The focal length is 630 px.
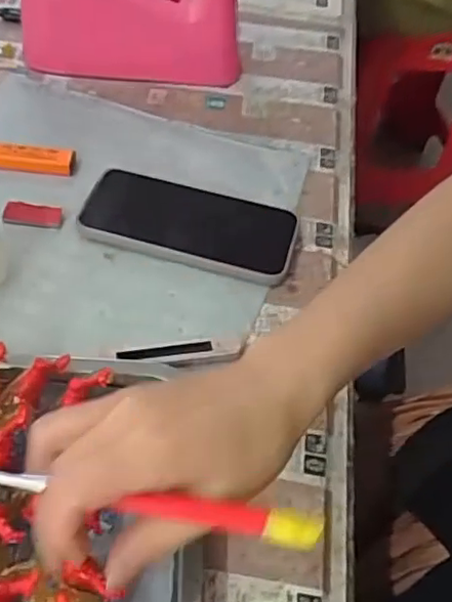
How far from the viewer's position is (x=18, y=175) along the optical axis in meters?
0.52

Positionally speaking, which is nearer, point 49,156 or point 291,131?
point 49,156

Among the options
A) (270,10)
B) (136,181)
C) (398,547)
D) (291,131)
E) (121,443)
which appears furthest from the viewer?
(270,10)

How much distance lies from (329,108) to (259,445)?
449 millimetres

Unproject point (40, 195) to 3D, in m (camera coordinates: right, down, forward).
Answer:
(-0.150, -0.085, 0.501)

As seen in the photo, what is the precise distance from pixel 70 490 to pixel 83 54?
1.651 ft

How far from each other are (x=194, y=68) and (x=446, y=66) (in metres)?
0.97

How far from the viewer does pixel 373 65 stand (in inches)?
50.16

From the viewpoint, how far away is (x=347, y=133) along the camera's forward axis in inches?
23.81

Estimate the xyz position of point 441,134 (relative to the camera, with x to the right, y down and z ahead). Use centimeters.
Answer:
(63.1, -48.8, 197.0)

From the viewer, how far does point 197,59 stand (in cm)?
61.2

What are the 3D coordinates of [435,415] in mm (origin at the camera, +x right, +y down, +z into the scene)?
(162, 90, 504)

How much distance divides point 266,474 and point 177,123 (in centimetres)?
40.4

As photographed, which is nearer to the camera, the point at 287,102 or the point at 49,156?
the point at 49,156

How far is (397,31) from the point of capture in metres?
1.25

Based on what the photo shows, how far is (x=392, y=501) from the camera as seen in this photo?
0.44 m

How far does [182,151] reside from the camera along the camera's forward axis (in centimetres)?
54.8

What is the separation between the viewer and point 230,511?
239mm

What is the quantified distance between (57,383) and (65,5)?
389 mm

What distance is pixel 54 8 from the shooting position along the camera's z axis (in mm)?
598

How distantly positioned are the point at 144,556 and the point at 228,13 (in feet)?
1.65

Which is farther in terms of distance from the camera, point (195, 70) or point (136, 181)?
point (195, 70)

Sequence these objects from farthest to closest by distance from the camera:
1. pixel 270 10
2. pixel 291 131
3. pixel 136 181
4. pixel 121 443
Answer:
pixel 270 10
pixel 291 131
pixel 136 181
pixel 121 443
